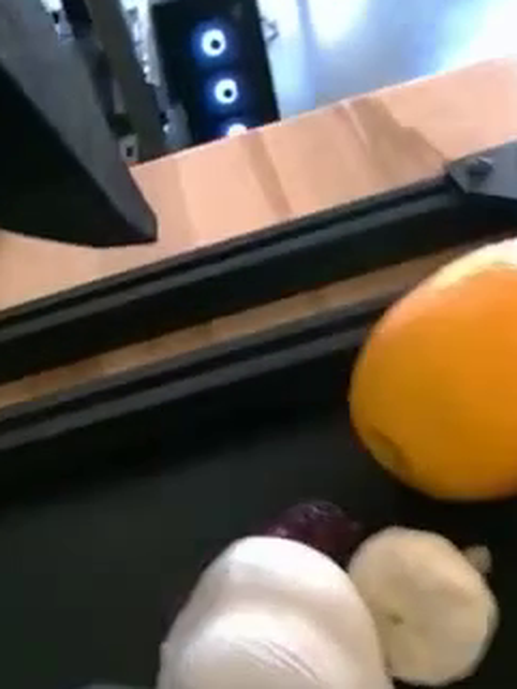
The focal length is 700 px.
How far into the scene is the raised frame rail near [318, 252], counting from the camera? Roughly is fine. 255 mm
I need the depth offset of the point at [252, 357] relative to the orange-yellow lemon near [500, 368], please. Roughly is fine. 75 mm
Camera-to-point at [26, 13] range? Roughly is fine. 68 mm
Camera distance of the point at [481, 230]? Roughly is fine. 256 mm
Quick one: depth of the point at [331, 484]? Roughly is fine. 194 mm
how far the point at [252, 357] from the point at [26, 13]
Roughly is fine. 163 mm
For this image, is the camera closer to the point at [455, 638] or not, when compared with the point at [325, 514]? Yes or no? yes
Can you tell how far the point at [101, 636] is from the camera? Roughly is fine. 174 mm
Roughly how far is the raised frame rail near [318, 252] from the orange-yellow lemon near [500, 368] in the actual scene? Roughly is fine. 115 mm
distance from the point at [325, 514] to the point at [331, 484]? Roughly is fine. 20 mm
